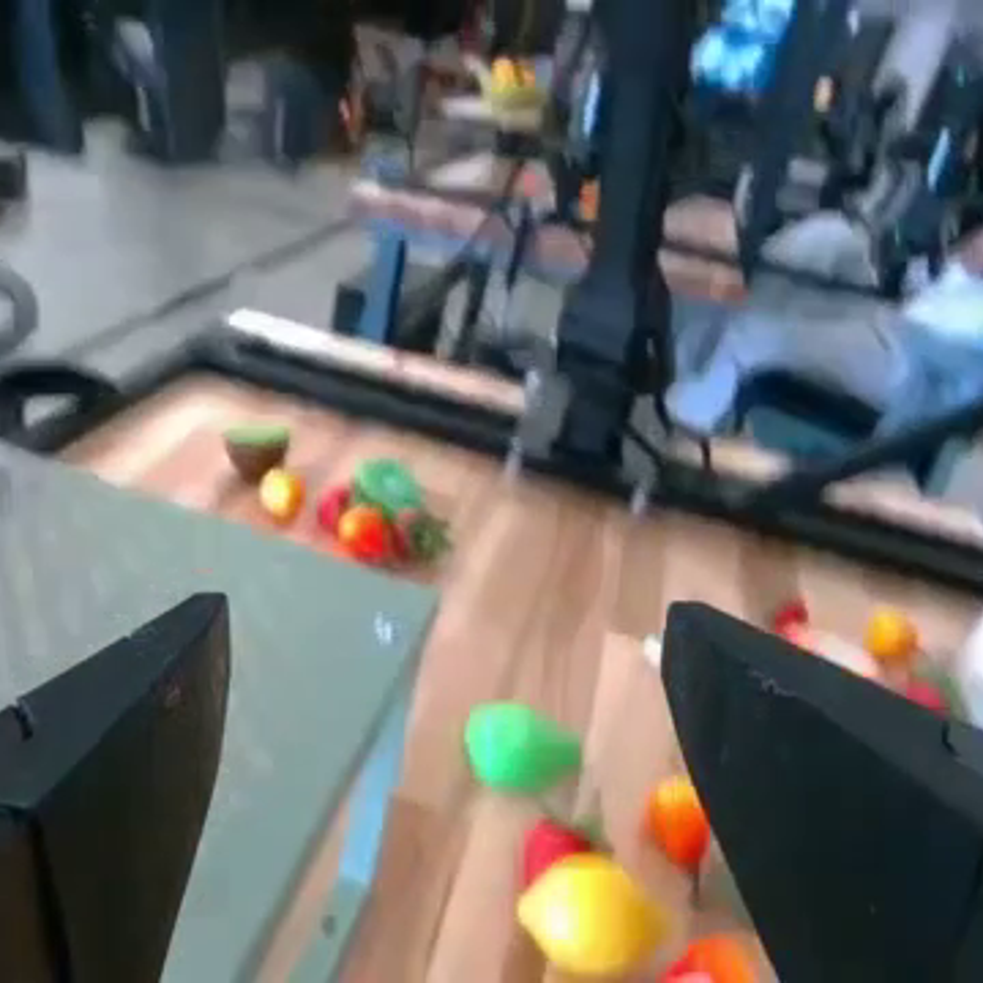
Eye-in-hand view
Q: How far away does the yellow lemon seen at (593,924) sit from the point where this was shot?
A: 33.7 centimetres.
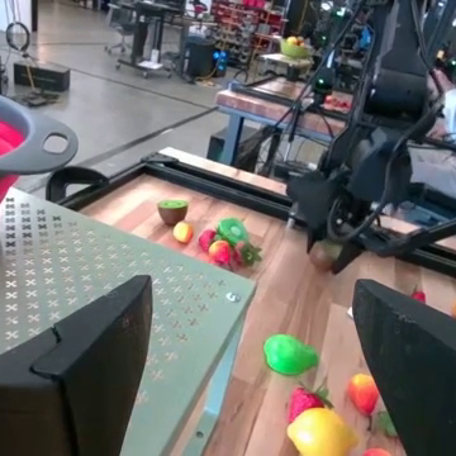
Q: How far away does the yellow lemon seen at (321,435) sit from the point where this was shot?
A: 33.6 centimetres.
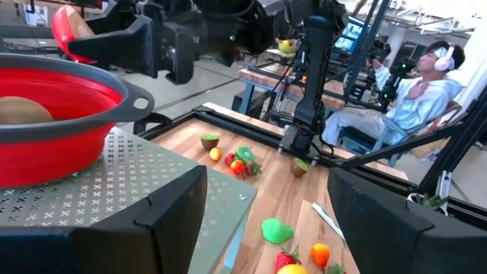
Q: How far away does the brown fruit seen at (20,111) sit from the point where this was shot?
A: 24.9 centimetres.
